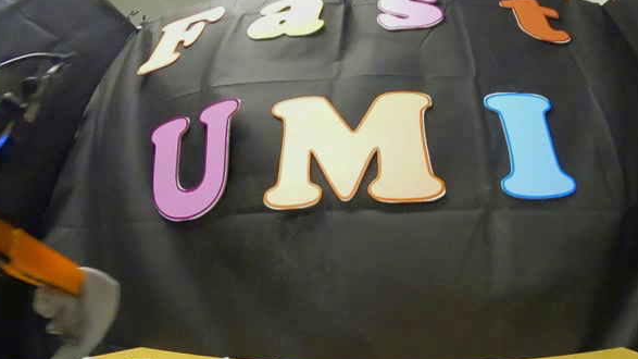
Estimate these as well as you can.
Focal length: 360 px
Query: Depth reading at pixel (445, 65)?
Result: 83.2cm.
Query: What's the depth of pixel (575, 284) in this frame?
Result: 57.3cm.
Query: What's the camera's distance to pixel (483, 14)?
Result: 89.1cm.
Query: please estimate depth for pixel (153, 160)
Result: 94.5cm.
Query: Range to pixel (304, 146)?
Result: 81.3cm.
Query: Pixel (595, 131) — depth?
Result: 68.3cm.
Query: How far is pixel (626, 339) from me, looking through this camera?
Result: 49.0cm.
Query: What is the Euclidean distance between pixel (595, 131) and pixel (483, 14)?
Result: 52.3cm.
